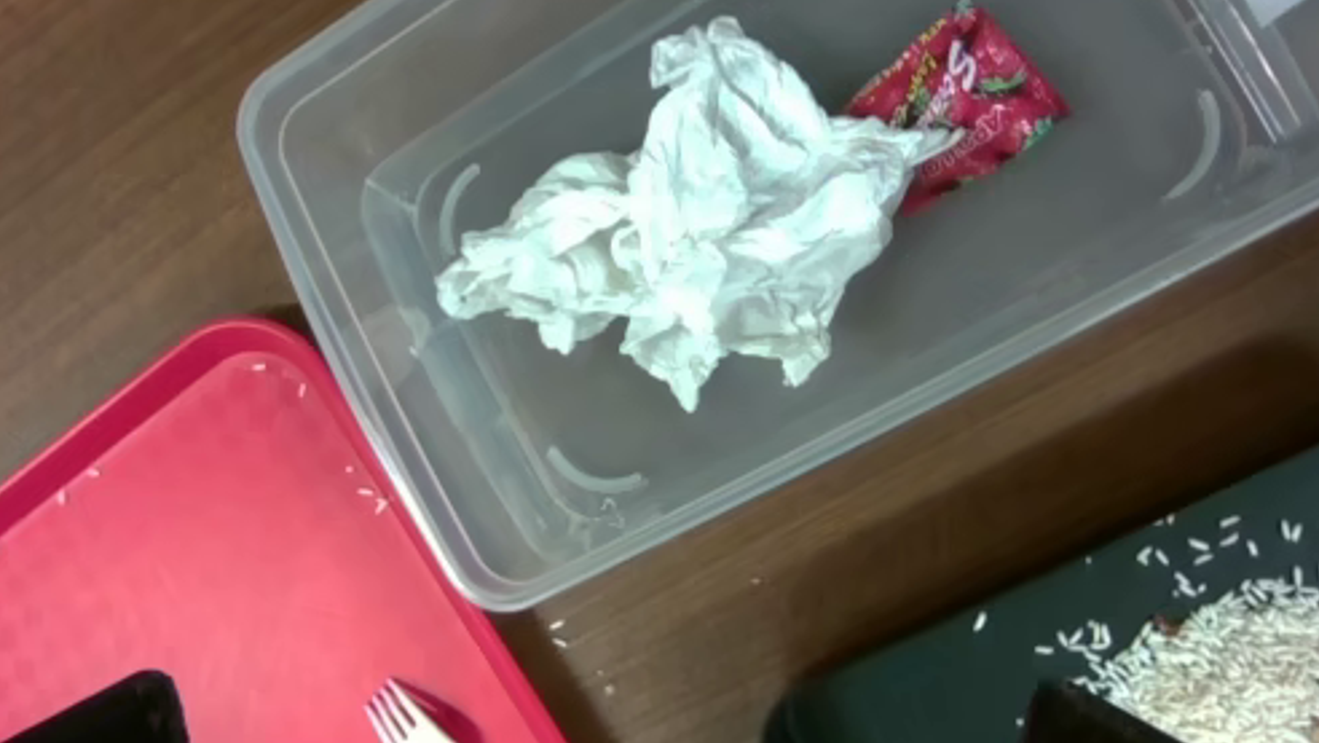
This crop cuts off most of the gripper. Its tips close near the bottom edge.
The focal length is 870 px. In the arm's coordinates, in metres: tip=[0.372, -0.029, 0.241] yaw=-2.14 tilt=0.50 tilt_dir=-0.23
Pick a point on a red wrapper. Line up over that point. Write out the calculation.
Red wrapper: at (963, 81)
Going straight down, the gripper lands at: (715, 514)
Offset right in the picture ≈ 0.087 m
Offset up in the picture ≈ 0.157 m
Picture right, in the arm's axes = (cos(yaw), sin(yaw)) = (cos(-2.14), sin(-2.14)) = (-0.539, -0.842)
Picture up, in the arm's axes = (-sin(yaw), cos(yaw)) = (0.842, -0.539)
Move = offset right × picture right + offset up × picture up = 0.087 × (-0.539, -0.842) + 0.157 × (0.842, -0.539) = (0.085, -0.158) m
Goal = tip + move = (0.372, -0.029) + (0.085, -0.158) = (0.457, -0.187) m
Length of the move = √(0.085² + (-0.158)²) = 0.179 m
Lined up already (within 0.02 m)? 0.179 ≥ 0.02, so no
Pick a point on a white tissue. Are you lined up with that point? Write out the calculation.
White tissue: at (706, 234)
Going straight down, the gripper lands at: (715, 514)
Offset right in the picture ≈ -0.002 m
Offset up in the picture ≈ 0.101 m
Picture right, in the arm's axes = (cos(yaw), sin(yaw)) = (cos(-2.14), sin(-2.14)) = (-0.539, -0.842)
Picture up, in the arm's axes = (-sin(yaw), cos(yaw)) = (0.842, -0.539)
Move = offset right × picture right + offset up × picture up = -0.002 × (-0.539, -0.842) + 0.101 × (0.842, -0.539) = (0.086, -0.053) m
Goal = tip + move = (0.372, -0.029) + (0.086, -0.053) = (0.458, -0.082) m
Length of the move = √(0.086² + (-0.053)²) = 0.101 m
Lined up (within 0.02 m)? 0.101 ≥ 0.02, so no
